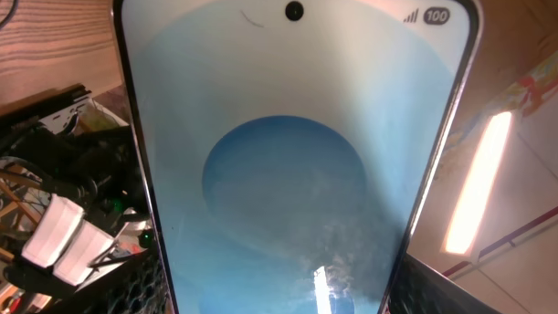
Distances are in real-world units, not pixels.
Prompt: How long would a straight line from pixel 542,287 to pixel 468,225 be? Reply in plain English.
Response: Somewhere around 709 mm.

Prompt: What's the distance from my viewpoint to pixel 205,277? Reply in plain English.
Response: 85 mm, roughly.

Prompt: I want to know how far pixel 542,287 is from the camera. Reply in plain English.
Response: About 2386 mm.

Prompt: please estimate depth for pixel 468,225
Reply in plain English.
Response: 2594 mm, roughly.

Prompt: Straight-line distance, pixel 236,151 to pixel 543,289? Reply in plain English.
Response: Estimated: 3370 mm.

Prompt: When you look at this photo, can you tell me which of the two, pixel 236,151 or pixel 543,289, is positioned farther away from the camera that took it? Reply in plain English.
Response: I think pixel 543,289.

